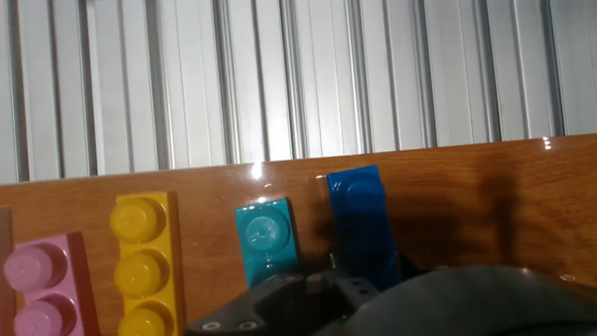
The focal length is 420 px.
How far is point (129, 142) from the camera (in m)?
0.281
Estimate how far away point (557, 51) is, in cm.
29.6
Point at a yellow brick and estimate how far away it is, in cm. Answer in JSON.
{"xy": [144, 218], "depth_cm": 24.0}
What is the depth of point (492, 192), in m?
0.288
